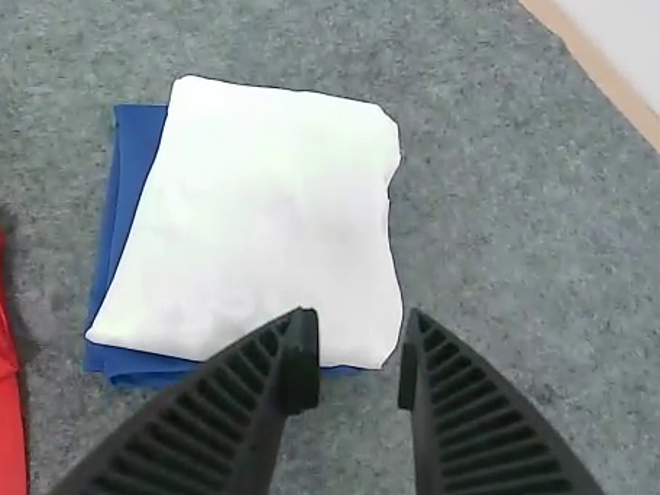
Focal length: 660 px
- Along the viewing direction, how far away is the white shirt at <261, 222>? Use inches.
- 12 inches.
- Determine the distance from the surface at <232, 48> to the white shirt at <261, 222>. Use inches.
- 5 inches.
- Please tell me the depth of the surface at <298, 303> as seen from the camera. Use inches.
- 12 inches.
